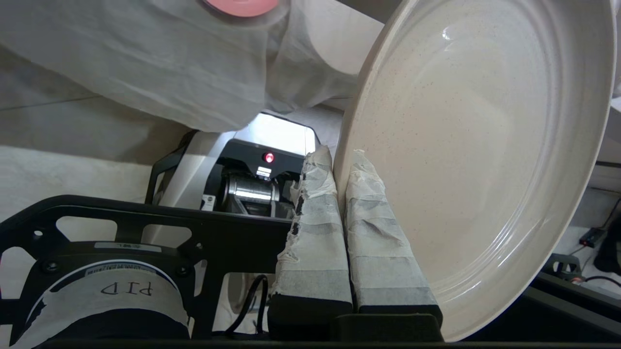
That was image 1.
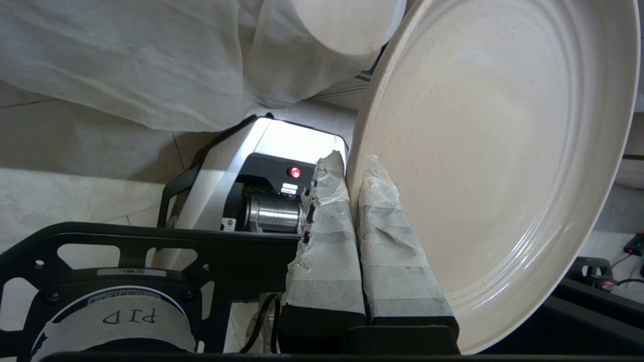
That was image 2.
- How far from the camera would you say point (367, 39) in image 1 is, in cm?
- 70.8 centimeters.
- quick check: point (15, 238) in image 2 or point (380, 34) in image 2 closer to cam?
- Point (380, 34) in image 2.
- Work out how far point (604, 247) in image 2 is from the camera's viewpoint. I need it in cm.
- 199.8 centimeters.
